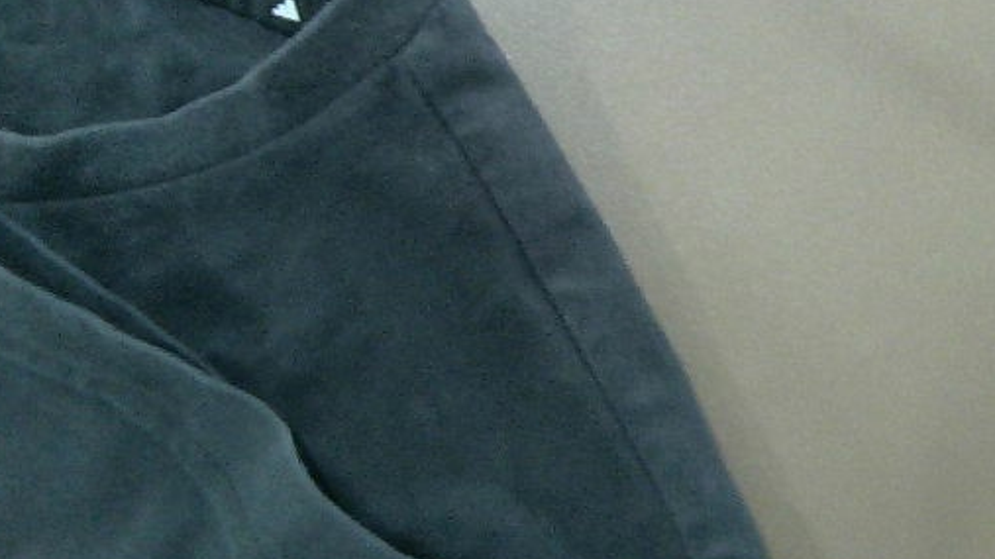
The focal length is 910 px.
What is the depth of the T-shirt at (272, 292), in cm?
17.8
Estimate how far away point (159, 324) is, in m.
0.182
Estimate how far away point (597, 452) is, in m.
0.163
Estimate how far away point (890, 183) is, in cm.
16.4
